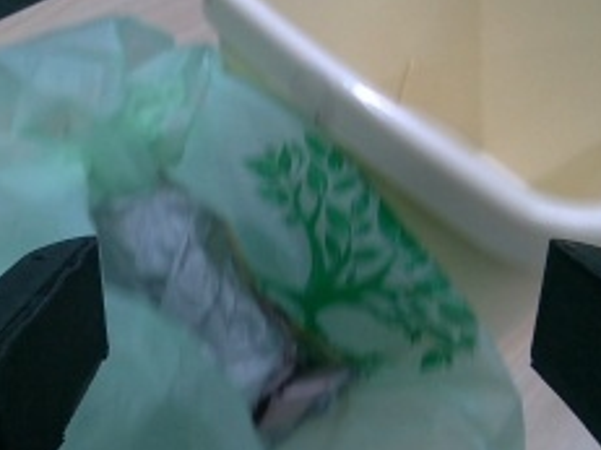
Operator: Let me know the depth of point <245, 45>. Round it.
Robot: 19cm
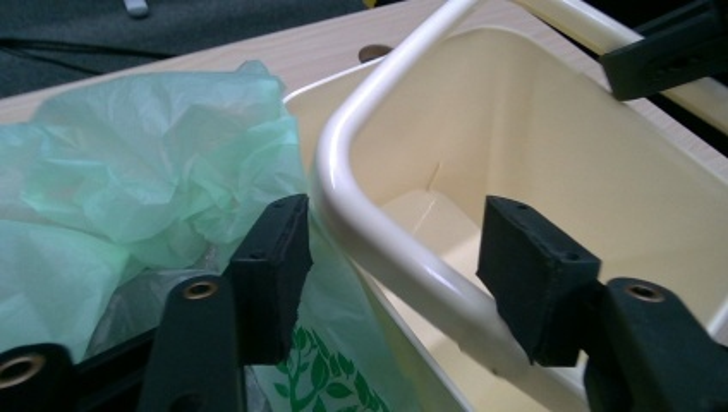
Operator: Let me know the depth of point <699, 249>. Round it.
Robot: 17cm
